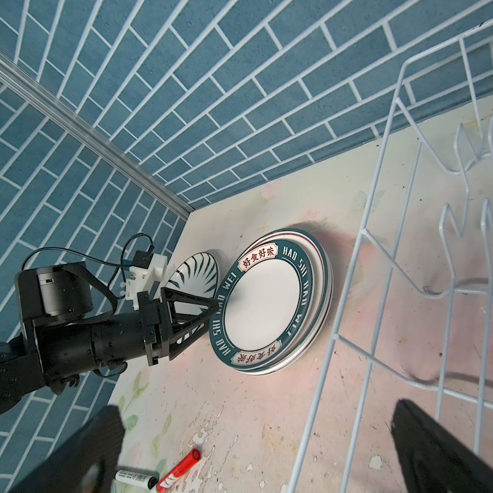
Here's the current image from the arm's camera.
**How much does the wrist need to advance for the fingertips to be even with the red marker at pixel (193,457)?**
157 millimeters

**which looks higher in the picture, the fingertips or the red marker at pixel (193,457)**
The fingertips

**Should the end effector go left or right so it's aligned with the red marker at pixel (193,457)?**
Left

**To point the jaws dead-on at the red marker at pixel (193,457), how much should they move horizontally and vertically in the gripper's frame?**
78 millimeters to the left; 300 millimeters down

